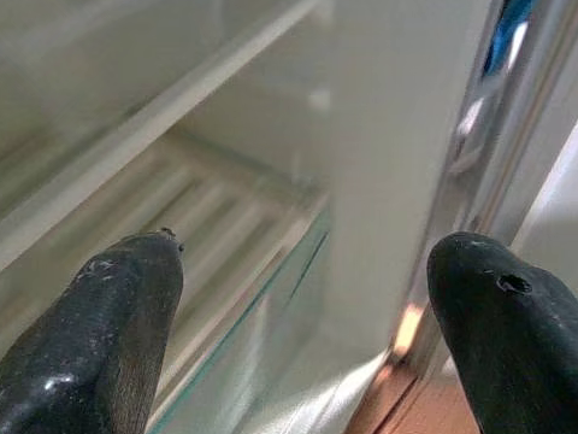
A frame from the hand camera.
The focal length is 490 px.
Q: Straight-line distance, the surface at (515, 31) to the surface at (384, 119)?
1. 95 millimetres
2. 189 millimetres
3. 48 millimetres
A: 1. 95 millimetres
Q: Is the surface at (505, 370) less than 160 millimetres away from where the picture was taken?
1. Yes
2. No
A: 1. Yes
Q: distance from the surface at (528, 100) to the surface at (558, 347)?
1. 236 millimetres
2. 397 millimetres
A: 1. 236 millimetres
Q: Would you say the surface at (470, 104) lies more than 200 millimetres from where the camera is?
1. No
2. Yes
A: 2. Yes
Q: whether the surface at (153, 199) is farther from the viewer than the surface at (515, 31)
1. Yes
2. No
A: 1. Yes
Q: Distance of the surface at (528, 100) from camera < 150 millimetres?
1. No
2. Yes
A: 1. No
Q: Any idea how far the surface at (470, 104) is from the surface at (153, 199)?
1. 232 millimetres
2. 156 millimetres
3. 346 millimetres
A: 1. 232 millimetres
